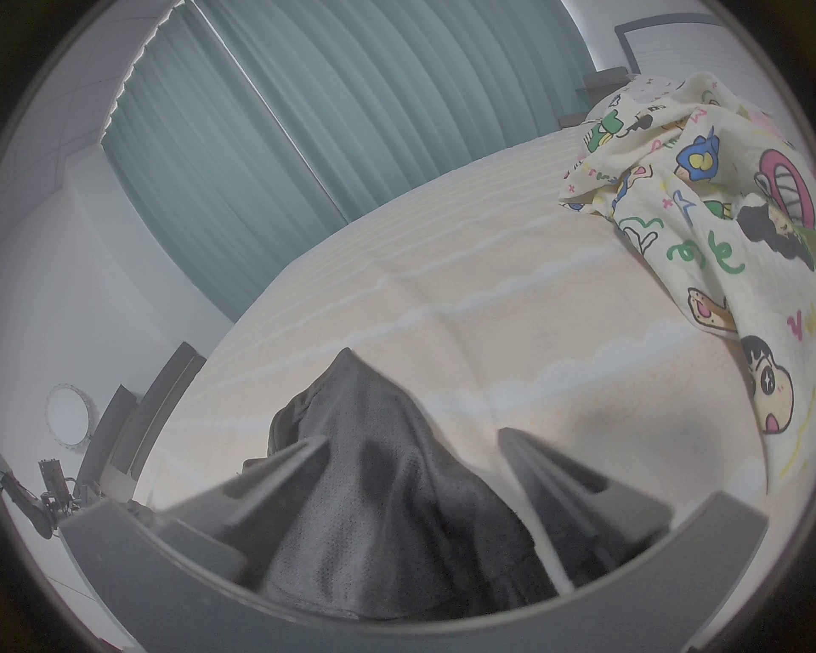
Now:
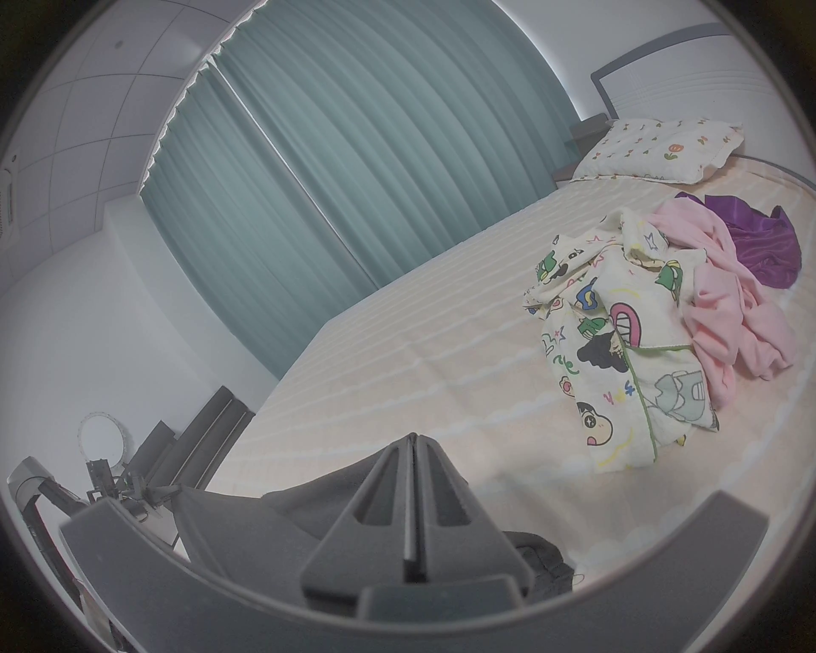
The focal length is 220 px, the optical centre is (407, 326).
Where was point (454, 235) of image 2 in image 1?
[442, 170]
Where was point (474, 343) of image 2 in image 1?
[482, 246]
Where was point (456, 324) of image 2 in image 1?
[447, 230]
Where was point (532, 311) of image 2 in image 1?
[576, 206]
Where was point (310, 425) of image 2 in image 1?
[233, 382]
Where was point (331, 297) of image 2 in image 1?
[298, 238]
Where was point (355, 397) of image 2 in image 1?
[288, 339]
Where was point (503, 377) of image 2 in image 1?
[557, 292]
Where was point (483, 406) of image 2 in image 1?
[523, 350]
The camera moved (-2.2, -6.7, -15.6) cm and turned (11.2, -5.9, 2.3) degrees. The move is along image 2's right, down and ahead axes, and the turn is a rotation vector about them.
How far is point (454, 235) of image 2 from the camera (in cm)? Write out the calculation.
Match in image 1: (442, 170)
Lens distortion: too large to triangulate
Estimated depth ~ 130.1 cm
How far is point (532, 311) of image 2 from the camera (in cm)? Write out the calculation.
Match in image 1: (576, 206)
Lens distortion: too large to triangulate
Estimated depth ~ 32.2 cm
